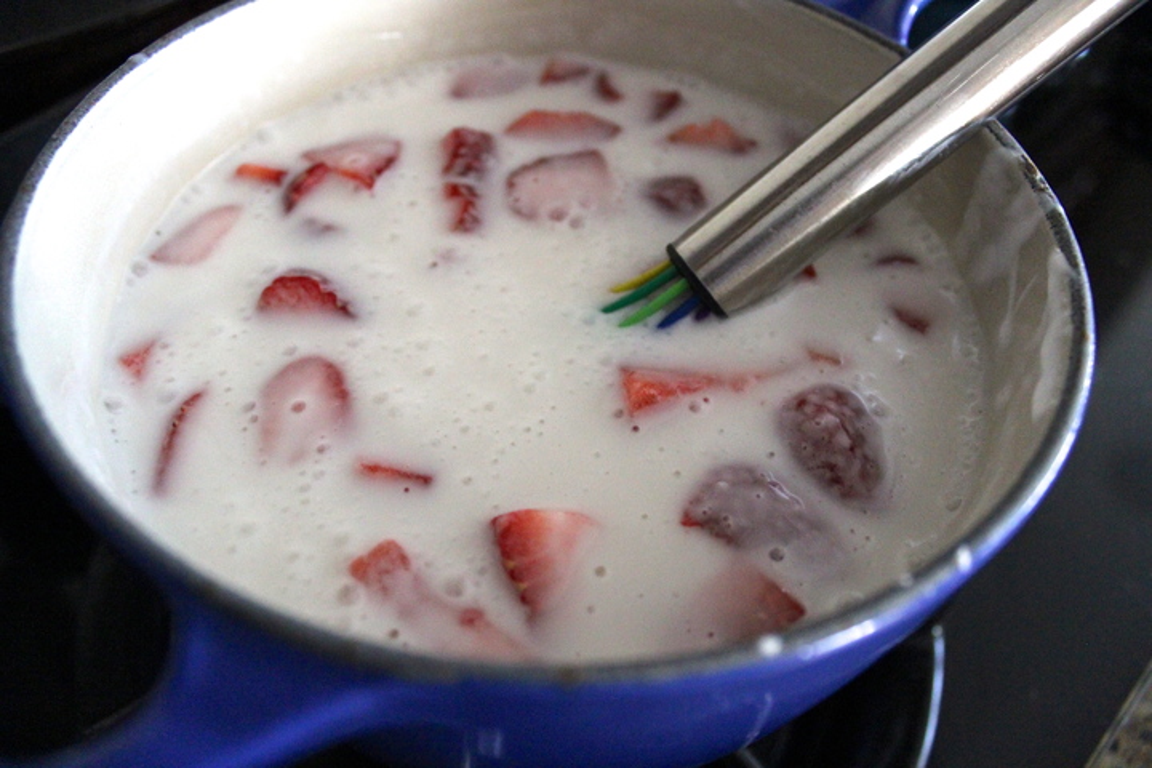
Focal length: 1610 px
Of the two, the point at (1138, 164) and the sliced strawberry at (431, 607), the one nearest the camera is the sliced strawberry at (431, 607).
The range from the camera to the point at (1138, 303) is 0.43 meters.
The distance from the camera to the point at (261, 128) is 0.43 meters.
